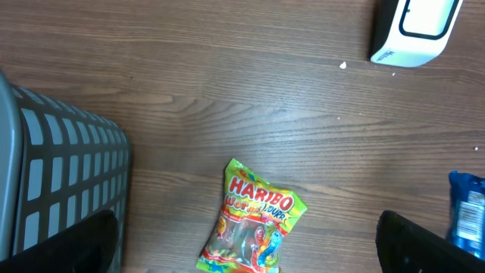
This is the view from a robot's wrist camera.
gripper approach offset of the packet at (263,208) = 21.8 centimeters.
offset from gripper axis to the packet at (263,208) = 2.9 centimeters right; 19.0 centimeters down.
